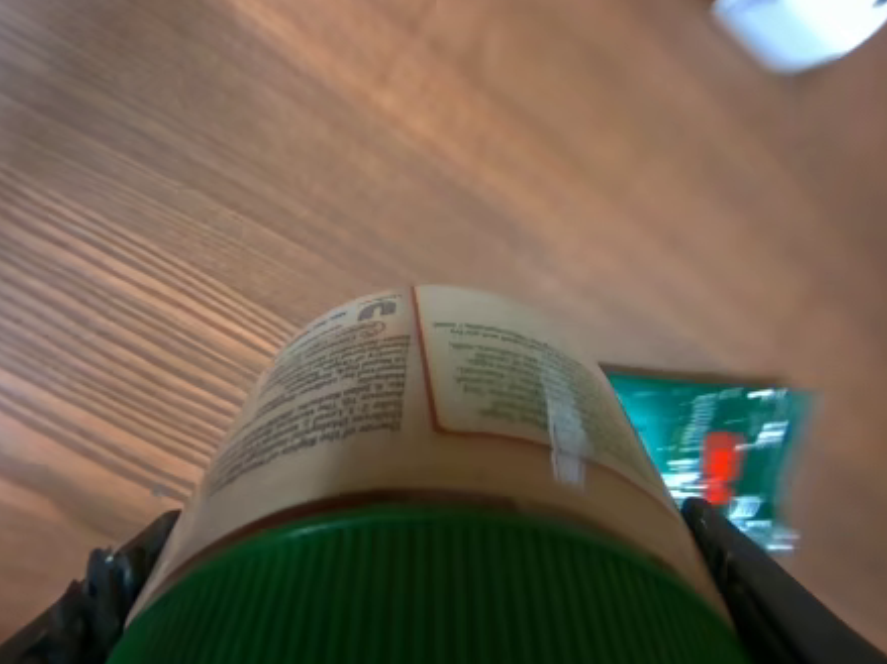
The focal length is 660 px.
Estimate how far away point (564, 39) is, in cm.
39.6
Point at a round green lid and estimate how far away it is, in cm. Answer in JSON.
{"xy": [586, 616], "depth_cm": 5.8}
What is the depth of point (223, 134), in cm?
33.5
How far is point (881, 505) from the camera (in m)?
0.590
